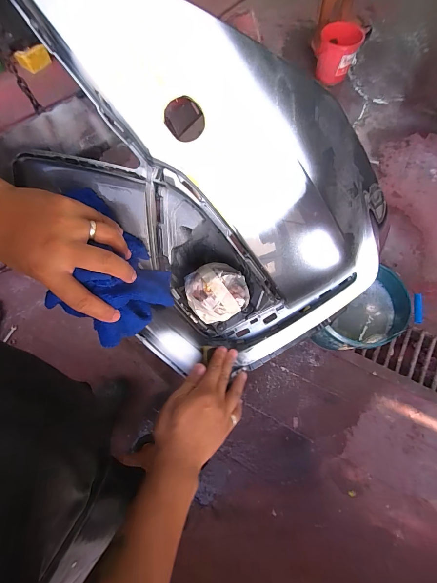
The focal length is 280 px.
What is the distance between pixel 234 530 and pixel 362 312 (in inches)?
36.74

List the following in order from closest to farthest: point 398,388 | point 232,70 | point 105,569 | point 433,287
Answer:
1. point 105,569
2. point 232,70
3. point 398,388
4. point 433,287

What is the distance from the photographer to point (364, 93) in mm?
1902

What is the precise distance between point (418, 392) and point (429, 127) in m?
1.598

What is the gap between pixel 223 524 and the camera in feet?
3.488

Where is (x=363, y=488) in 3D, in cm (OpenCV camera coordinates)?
(54.9, 74.2, 107.3)

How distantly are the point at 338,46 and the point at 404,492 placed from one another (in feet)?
7.577

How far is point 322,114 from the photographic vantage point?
37.3cm

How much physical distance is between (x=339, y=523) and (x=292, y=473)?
8.72 inches

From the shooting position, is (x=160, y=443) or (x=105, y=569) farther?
(x=160, y=443)

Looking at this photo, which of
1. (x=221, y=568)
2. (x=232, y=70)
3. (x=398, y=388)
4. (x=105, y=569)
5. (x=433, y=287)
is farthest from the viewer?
(x=433, y=287)

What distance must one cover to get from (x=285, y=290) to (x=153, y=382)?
34.42 inches

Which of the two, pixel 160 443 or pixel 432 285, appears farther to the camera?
pixel 432 285

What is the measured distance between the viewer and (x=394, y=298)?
3.431ft

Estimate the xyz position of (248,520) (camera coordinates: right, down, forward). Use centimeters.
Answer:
(11.4, 85.4, 105.9)

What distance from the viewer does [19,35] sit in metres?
1.089

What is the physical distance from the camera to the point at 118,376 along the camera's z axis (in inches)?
48.18

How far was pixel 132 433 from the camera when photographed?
3.739 feet

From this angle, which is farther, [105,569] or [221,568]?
[221,568]

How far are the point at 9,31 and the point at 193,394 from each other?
5.063ft

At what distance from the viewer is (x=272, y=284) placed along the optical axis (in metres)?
0.429

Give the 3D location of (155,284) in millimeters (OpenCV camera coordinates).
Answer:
(-82, -9, 370)

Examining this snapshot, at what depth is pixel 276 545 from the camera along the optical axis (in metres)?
1.025
